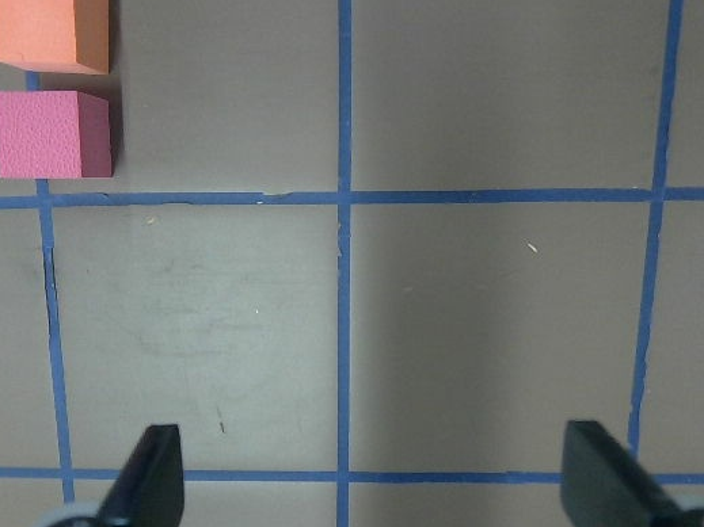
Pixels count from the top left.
By how much should the gripper move forward to bring its tips level with the pinkish-red block at (50,132)? Measure in centimeters.

Estimated 29.8 cm.

how far away is the orange block at (48,12) from the camera in this shot
Measure in centimeters.

Close to 42.5 cm.

Measure how far the pinkish-red block at (50,132) sits above or below the gripper's centerline in the wrist view. Measure in centimeters.

8.0 cm up.

Could you work out how far sideways the hand must move to line up with the pinkish-red block at (50,132)? Measure in centimeters.

Something like 20.9 cm to the left.

which way to nudge the arm for the orange block at (48,12), left or right

I'd say left.

